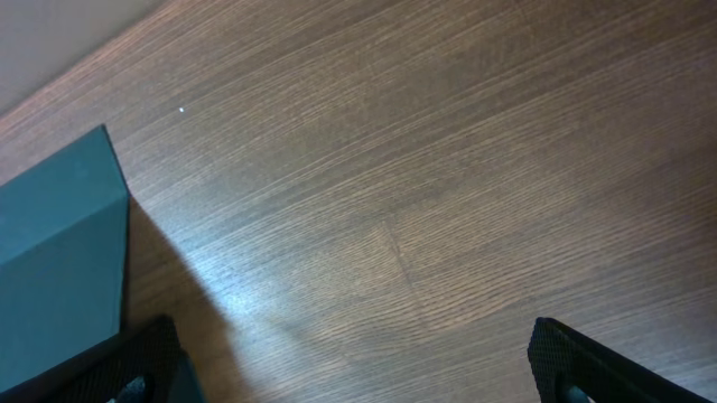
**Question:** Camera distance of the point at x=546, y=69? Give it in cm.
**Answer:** 28.2 centimeters.

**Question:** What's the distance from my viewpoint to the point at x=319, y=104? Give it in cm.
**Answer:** 31.9 centimeters.

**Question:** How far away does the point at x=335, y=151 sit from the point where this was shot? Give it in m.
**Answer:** 0.315 meters.

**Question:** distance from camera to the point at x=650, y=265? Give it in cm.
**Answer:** 26.3 centimeters.

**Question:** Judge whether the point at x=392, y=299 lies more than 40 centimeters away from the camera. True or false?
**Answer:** False.

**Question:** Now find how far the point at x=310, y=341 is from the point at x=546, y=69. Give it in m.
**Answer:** 0.295 meters.

